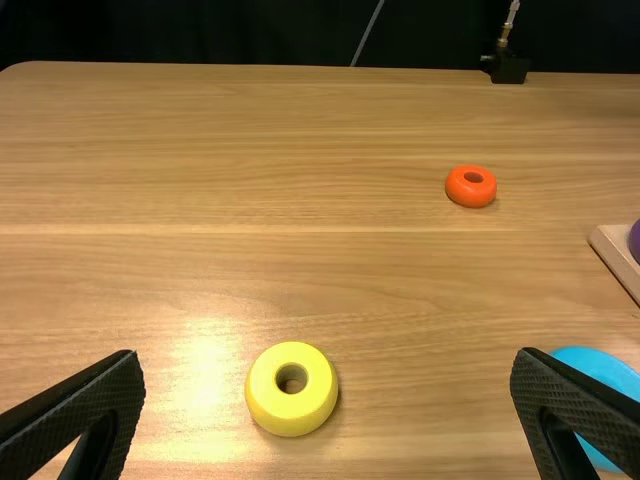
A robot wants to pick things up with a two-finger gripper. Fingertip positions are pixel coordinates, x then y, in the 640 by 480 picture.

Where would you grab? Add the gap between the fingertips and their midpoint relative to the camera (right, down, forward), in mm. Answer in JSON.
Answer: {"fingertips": [[433, 181], [506, 203]], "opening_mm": 65, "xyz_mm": [129, -41, 346]}

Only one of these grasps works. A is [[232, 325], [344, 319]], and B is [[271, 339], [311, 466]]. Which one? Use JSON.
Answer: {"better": "B", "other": "misses"}

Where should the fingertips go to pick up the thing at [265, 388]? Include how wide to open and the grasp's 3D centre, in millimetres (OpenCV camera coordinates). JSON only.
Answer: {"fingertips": [[226, 400], [356, 390]], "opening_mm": 69, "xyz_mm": [-16, 84, 207]}

